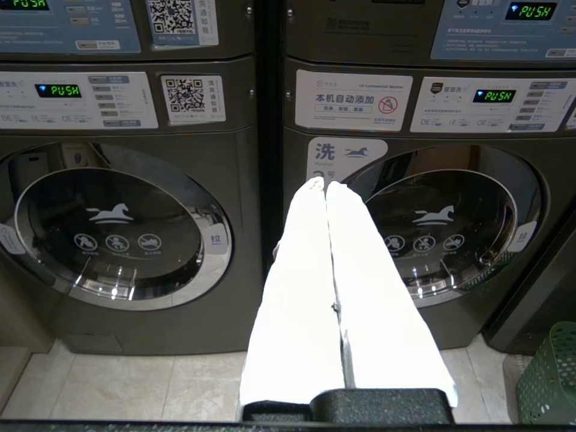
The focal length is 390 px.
Between the surface at (12,137) and the surface at (162,353), the one that comes first in depth is the surface at (12,137).
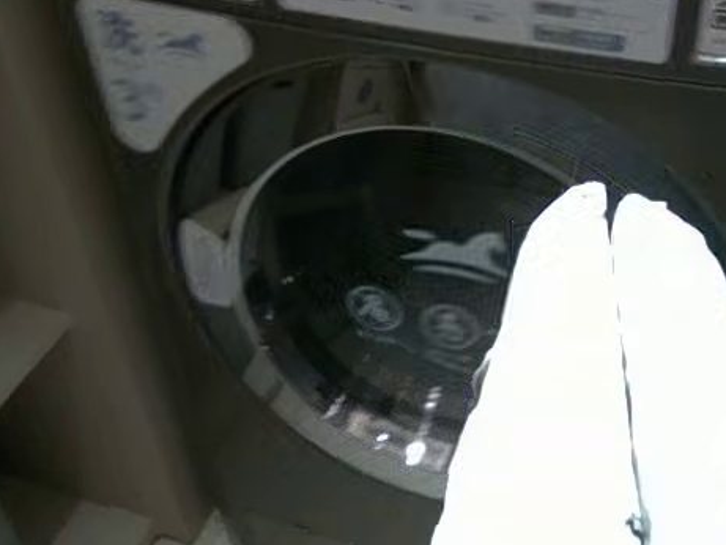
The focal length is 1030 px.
Between the surface at (104,63) and the surface at (377,451), the one that comes first in depth is the surface at (104,63).
